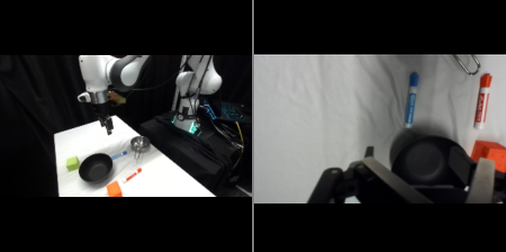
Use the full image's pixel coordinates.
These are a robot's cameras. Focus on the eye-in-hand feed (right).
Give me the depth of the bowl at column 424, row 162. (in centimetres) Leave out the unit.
36.2

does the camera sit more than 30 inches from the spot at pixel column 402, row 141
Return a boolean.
False

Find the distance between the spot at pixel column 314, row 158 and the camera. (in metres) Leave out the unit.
0.376

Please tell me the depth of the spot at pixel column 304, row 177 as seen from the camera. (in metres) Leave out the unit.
0.391

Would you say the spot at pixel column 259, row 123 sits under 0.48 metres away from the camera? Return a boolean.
True

